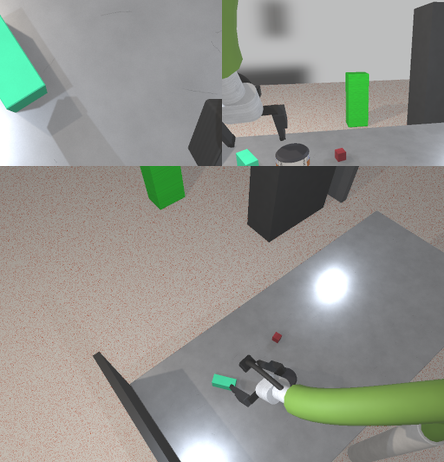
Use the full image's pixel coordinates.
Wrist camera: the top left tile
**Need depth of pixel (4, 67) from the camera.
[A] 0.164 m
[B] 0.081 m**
[A]

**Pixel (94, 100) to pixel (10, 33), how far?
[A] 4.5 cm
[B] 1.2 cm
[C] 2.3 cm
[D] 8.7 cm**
[D]

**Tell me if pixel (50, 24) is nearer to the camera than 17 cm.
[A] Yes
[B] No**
[B]

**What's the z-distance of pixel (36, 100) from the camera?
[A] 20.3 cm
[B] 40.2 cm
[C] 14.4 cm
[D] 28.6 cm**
[A]

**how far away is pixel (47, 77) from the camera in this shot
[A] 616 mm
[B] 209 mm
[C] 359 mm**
[B]

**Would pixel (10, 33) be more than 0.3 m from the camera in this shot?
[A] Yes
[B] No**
[B]

